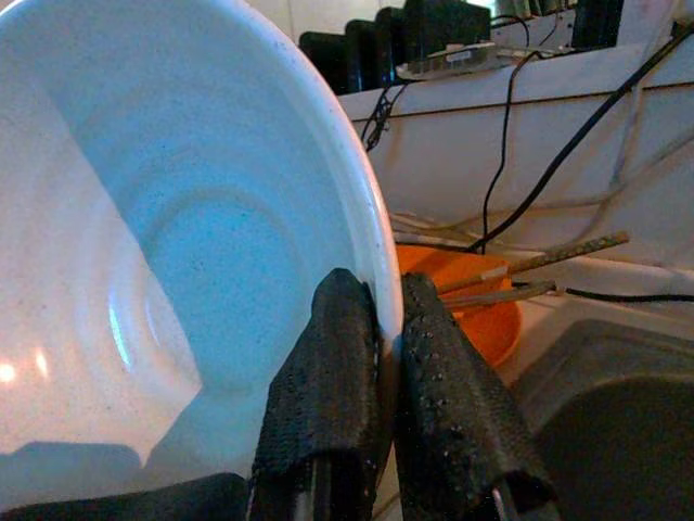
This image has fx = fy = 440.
Next: the spot at pixel x=171, y=346 or the orange bowl located at x=477, y=308, which is closer to the camera? the spot at pixel x=171, y=346
Checking: how far is the spot at pixel x=143, y=306 from my camera right now? (Unit: centimeters) about 15.5 centimetres
Which sits closer to the camera, the spot at pixel x=600, y=435 or the spot at pixel x=106, y=435, in this frame? the spot at pixel x=106, y=435
